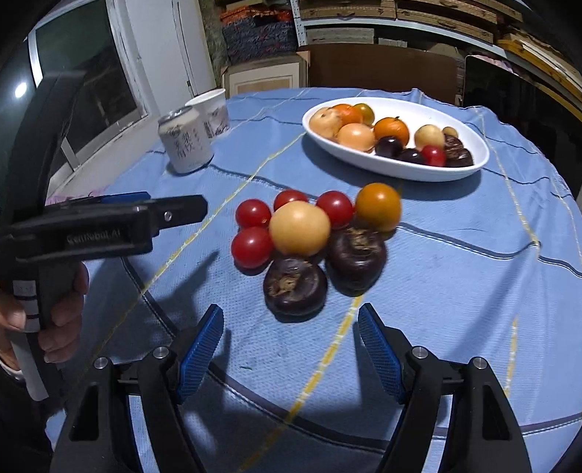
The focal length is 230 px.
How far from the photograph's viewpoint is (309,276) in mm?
133

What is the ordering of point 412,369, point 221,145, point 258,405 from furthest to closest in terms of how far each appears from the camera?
point 221,145 → point 258,405 → point 412,369

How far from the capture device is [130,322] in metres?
0.148

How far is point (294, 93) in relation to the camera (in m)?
0.522

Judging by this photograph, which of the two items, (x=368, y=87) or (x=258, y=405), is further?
(x=368, y=87)

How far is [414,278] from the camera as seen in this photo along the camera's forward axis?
0.142 metres

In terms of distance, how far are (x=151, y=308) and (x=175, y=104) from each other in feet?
4.859

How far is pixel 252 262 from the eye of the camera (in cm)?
15.6

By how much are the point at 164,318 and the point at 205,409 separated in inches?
3.07

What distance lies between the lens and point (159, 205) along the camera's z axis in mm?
110

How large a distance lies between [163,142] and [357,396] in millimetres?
347

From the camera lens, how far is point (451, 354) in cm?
10.0

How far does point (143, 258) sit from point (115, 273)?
0.043m

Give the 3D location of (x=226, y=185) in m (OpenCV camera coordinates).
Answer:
(-0.074, -0.060, 0.252)

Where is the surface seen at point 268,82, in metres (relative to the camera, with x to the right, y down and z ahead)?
(-0.138, -0.956, 1.168)

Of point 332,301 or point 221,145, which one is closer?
point 332,301

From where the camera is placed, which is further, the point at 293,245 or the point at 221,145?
the point at 221,145

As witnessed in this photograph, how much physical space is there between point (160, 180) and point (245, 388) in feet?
1.029

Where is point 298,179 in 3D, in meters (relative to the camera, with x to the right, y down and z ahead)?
(0.008, -0.060, 0.235)

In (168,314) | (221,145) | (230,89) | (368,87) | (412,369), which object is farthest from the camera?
(230,89)

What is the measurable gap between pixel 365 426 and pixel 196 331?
102mm

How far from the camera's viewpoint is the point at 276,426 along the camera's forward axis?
92 mm

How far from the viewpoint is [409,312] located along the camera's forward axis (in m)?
0.127
